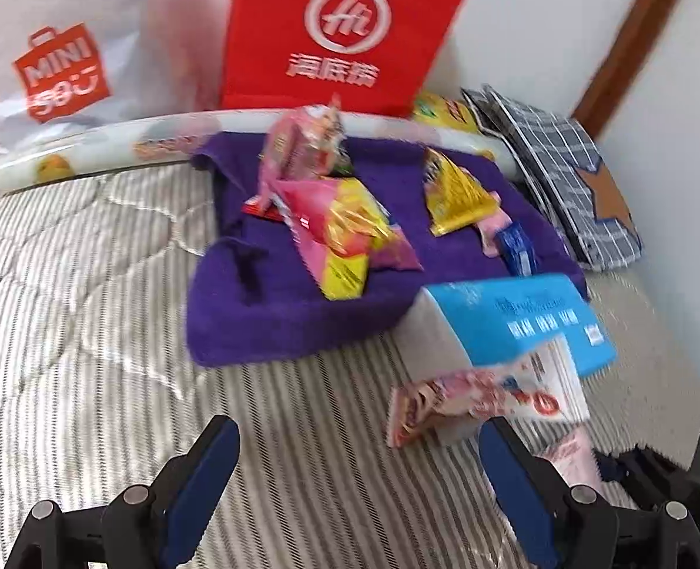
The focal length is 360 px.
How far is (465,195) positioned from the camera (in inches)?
12.49

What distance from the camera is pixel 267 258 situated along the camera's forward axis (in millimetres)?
258

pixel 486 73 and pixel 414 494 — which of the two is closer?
pixel 414 494

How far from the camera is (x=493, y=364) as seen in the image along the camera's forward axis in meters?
0.180

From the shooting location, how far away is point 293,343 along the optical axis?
0.680 ft

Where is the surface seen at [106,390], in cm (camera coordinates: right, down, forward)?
(-14.4, 5.8, 17.0)

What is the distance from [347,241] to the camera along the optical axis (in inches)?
8.93

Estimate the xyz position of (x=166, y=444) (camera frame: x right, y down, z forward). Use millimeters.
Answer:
(-101, 83, 163)

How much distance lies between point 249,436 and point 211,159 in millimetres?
220

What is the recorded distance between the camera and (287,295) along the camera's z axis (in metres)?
0.242

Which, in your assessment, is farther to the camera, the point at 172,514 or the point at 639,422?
the point at 639,422

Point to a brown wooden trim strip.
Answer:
(629,28)

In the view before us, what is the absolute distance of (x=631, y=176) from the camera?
0.542 m

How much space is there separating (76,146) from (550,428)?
473mm

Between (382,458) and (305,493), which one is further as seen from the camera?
(382,458)

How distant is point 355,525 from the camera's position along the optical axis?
16.0 cm

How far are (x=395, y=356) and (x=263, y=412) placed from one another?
96 millimetres

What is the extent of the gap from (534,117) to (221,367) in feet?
2.001
